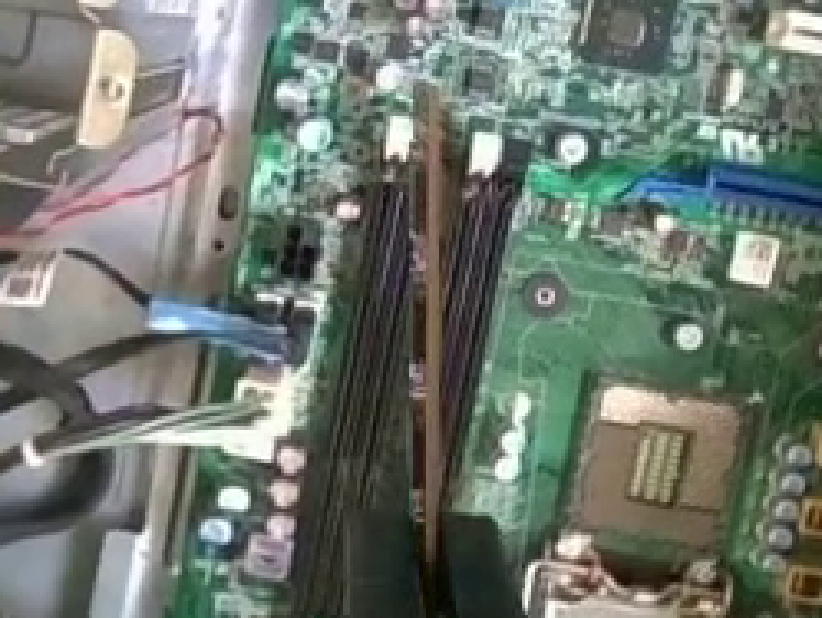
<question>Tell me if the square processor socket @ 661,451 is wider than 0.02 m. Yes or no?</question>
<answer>Yes.</answer>
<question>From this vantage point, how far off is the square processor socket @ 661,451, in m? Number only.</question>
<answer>0.342</answer>
